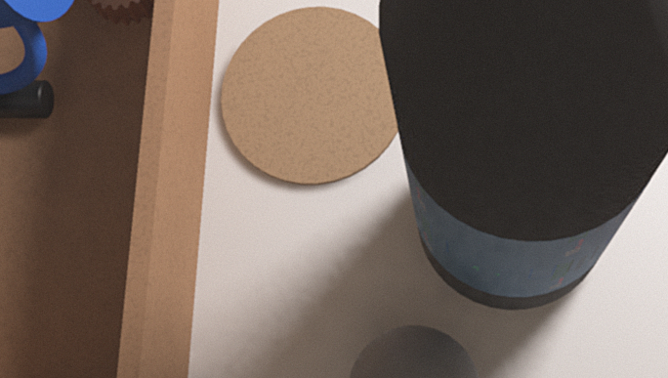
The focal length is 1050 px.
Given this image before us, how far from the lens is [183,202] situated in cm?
47.7

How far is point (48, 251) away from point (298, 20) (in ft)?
0.550

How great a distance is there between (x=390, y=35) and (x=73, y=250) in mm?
290

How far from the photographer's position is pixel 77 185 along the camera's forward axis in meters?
0.518

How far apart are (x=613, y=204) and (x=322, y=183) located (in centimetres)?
21.7

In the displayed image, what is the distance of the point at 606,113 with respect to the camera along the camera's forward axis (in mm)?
242

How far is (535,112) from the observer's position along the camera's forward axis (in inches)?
9.54

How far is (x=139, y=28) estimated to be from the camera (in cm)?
53.6

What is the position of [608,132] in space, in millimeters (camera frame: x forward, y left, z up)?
(247, -65, 13)

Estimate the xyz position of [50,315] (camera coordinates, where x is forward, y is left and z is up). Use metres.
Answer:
(0.503, 0.136, -0.060)

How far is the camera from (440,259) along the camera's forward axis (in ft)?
1.430

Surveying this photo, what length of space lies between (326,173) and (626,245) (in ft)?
0.471

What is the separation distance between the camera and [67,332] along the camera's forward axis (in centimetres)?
50.0

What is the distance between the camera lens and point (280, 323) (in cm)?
49.2

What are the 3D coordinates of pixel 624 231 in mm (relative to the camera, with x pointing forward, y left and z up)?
(483, -134, -20)

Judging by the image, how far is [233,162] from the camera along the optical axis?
0.515m
